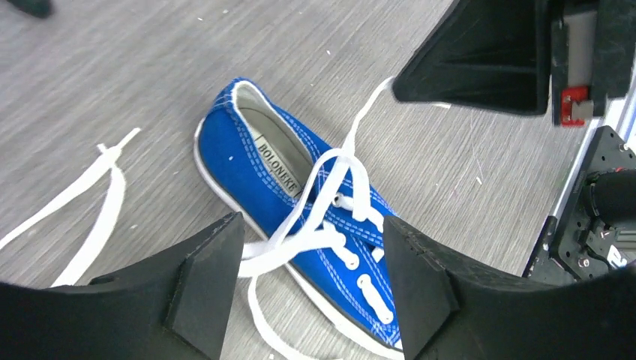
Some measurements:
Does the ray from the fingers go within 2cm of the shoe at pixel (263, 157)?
No.
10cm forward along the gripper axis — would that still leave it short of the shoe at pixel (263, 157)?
No.
